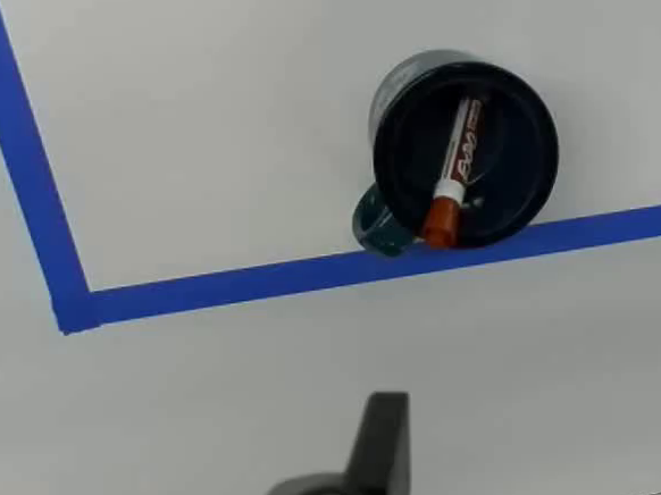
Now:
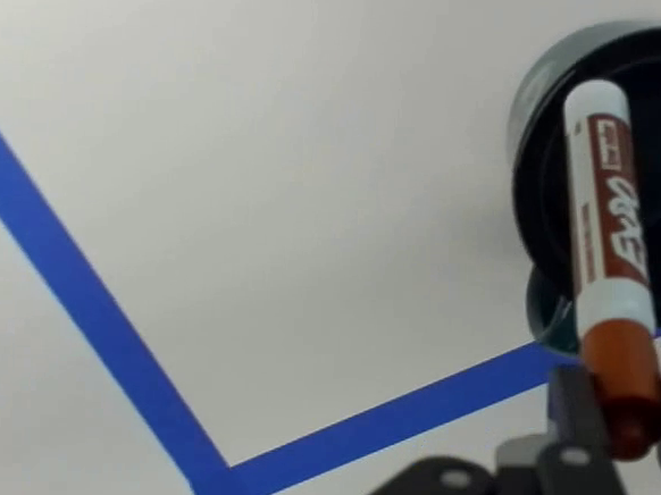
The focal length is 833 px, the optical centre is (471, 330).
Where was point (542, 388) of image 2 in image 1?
[347, 289]
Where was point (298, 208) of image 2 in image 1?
[207, 108]
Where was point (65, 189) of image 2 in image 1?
[29, 39]
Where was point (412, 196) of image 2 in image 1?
[293, 125]
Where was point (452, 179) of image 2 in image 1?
[324, 121]
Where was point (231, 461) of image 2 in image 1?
[93, 287]
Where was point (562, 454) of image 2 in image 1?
on the gripper
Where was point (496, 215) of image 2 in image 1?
[348, 155]
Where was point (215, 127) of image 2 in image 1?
[163, 32]
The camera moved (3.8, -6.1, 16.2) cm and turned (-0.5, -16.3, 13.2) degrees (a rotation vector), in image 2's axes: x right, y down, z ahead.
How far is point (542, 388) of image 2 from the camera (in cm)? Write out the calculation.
Same point in image 1: (347, 289)
Lens distortion: small
With the camera's turn undone = (347, 289) rotated by (0.5, 16.3, -13.2) degrees = (577, 284)
Shift in y = 284 − 388 = -104 px
Pixels from centre = 284 − 330 = -46 px
Depth = (focal length × move down − pixels from centre × move ahead) ÷ shift = (833 × (-6.1) − (-46) × 16.2) ÷ (-104) = (-5081.3 − (-745.2)) ÷ (-104) = -4336.1 ÷ (-104) = 41.7 cm
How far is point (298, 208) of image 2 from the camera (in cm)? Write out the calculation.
Same point in image 1: (207, 108)
Lens distortion: small
With the camera's turn undone = (207, 108) rotated by (0.5, 16.3, -13.2) degrees = (409, 149)
Shift in x = 409 − 298 = 111 px
Pixels from centre = 409 − 471 = -62 px
Depth = (focal length × move right − pixels from centre × move ahead) ÷ shift = (833 × 3.8 − (-62) × 16.2) ÷ 111 = (3165.4 − (-1004.4)) ÷ 111 = 4169.8 ÷ 111 = 37.6 cm
